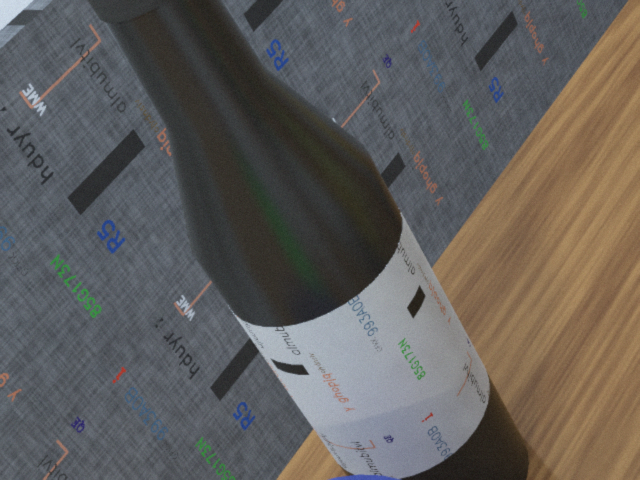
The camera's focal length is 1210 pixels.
Compared with the surface at (415, 466), the surface at (114, 62) is farther from the lens by 32.4 cm.
From the surface at (234, 41) to the surface at (275, 272) it is 6.4 cm.
As far as I can tell, the surface at (415, 437) is 37.9 cm from the camera.
The straight-line distance between the surface at (339, 267) and the surface at (262, 295) is 2.3 cm.
The surface at (415, 466) and the surface at (415, 437) are 1.3 cm apart.
